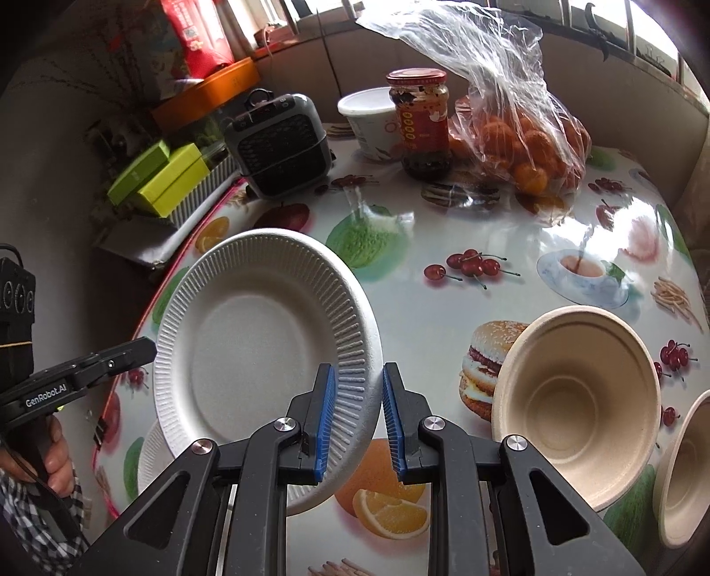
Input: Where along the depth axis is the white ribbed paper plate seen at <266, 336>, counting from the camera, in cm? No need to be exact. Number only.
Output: 15
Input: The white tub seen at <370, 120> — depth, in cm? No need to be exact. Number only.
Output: 29
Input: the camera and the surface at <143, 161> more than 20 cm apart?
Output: Yes
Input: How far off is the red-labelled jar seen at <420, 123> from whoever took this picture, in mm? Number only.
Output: 242
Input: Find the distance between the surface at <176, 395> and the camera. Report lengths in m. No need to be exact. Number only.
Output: 0.15
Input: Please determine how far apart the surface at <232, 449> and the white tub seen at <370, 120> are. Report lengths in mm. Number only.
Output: 354
